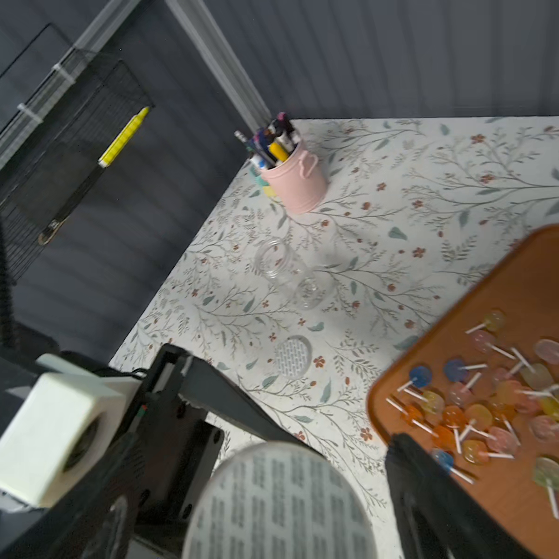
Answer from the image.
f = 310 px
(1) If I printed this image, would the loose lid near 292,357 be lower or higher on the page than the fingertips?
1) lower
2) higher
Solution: 2
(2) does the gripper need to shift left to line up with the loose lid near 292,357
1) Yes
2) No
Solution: 2
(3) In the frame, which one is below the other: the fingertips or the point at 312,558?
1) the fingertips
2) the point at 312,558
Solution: 2
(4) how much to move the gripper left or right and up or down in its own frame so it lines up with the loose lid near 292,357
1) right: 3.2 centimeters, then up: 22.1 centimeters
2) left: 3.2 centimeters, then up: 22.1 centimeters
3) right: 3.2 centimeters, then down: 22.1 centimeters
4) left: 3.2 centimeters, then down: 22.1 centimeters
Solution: 3
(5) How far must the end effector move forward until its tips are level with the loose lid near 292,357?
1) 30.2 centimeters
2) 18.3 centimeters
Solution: 1
